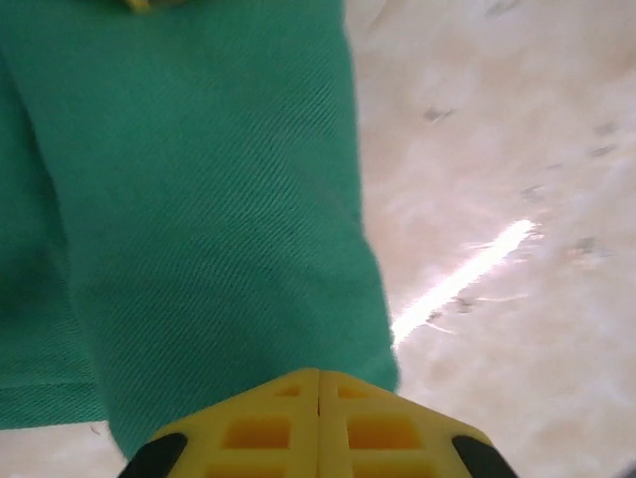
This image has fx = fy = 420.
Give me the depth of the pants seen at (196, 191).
Close to 108 mm.
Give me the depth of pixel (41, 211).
Close to 139 mm.
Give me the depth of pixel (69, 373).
Close to 148 mm.
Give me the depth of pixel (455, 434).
Close to 65 mm.
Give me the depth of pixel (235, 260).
Close to 107 mm.
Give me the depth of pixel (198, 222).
Close to 107 mm.
